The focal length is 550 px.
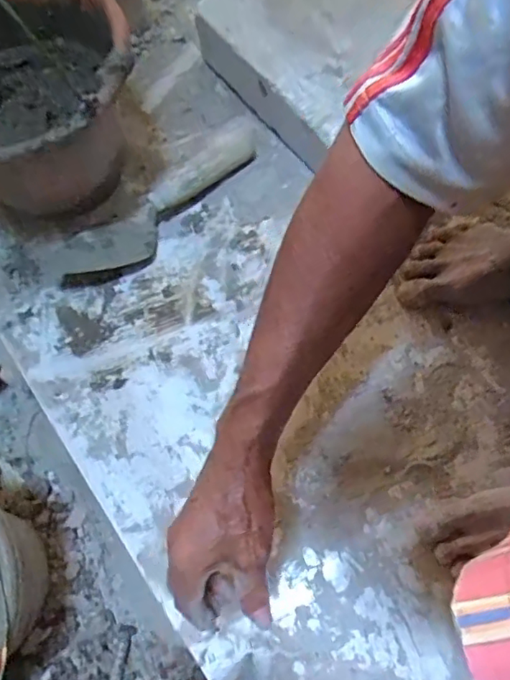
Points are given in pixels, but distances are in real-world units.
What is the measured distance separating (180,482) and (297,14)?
0.536 meters

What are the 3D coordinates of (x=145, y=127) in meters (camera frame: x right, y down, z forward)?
(-0.138, -0.266, 0.743)

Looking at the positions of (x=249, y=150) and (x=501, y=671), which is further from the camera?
(x=249, y=150)

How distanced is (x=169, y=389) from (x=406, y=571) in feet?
0.998

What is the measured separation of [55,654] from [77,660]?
25 millimetres

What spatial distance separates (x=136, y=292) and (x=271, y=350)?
1.047ft

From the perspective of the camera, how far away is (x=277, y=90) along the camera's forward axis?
635mm

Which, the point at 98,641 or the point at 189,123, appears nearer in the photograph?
the point at 98,641

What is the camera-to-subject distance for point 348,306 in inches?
14.34

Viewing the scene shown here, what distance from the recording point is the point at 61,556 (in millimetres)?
607

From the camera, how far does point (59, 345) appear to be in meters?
0.614

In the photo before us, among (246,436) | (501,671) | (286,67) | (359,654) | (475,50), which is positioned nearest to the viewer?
(501,671)

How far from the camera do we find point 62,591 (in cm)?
58.6

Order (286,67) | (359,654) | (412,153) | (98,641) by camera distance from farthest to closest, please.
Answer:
(286,67) > (98,641) > (359,654) > (412,153)

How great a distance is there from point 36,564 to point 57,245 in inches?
14.15

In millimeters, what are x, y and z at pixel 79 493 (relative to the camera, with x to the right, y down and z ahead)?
(-209, 185, 649)

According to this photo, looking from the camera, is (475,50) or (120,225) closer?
(475,50)

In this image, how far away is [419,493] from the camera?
0.530 metres

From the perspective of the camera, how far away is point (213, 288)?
0.636m

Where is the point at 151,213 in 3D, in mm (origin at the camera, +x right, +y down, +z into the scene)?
(-117, -140, 649)

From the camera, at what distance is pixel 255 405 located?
35.5 centimetres

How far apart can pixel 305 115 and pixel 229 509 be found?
451 millimetres

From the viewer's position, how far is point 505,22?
0.821 feet
